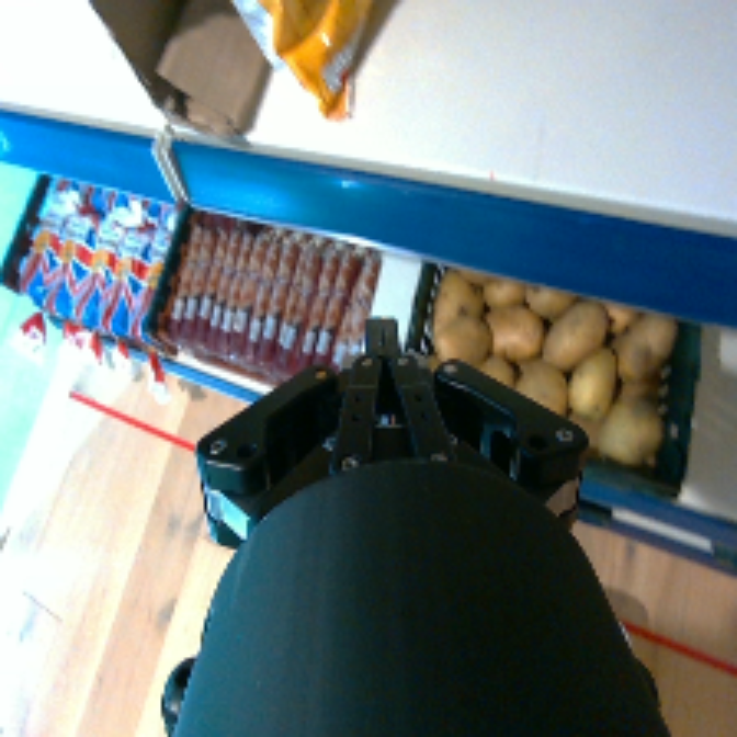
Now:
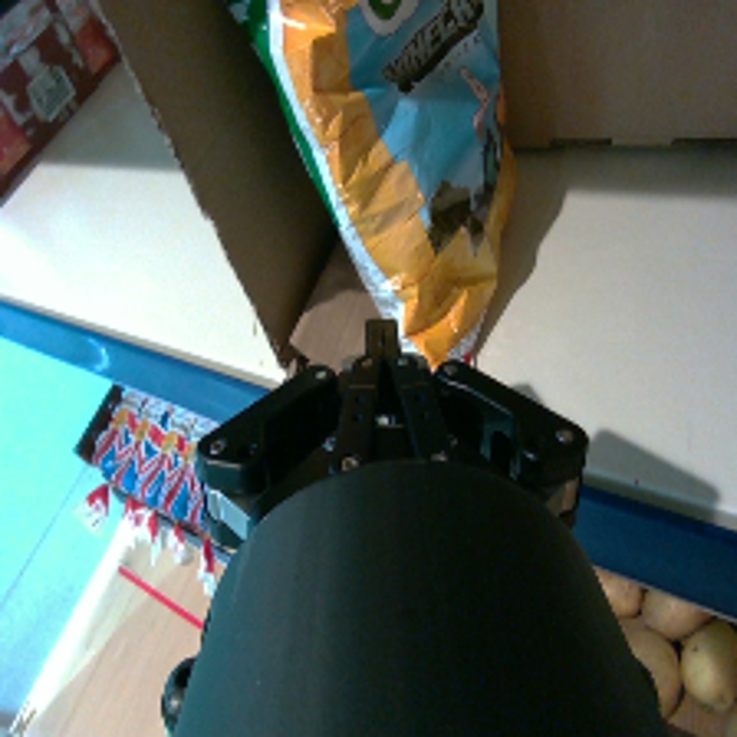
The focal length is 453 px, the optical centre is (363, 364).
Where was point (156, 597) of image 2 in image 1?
[112, 415]
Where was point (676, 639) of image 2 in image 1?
[567, 371]
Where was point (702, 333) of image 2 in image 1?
[567, 30]
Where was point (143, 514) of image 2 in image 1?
[83, 337]
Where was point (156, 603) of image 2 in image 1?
[113, 420]
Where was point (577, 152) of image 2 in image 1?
out of view
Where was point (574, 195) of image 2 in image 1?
out of view
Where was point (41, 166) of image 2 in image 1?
out of view
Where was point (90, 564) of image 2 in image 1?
[39, 392]
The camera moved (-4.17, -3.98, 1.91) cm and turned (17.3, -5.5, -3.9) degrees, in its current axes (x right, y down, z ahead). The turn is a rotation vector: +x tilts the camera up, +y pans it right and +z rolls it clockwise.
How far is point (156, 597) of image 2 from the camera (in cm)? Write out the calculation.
Same point in image 1: (112, 415)
Lens distortion: too large to triangulate
Estimated depth ≈ 132.8 cm
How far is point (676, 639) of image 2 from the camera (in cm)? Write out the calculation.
Same point in image 1: (567, 371)
Lens distortion: too large to triangulate
Estimated depth ≈ 49.8 cm
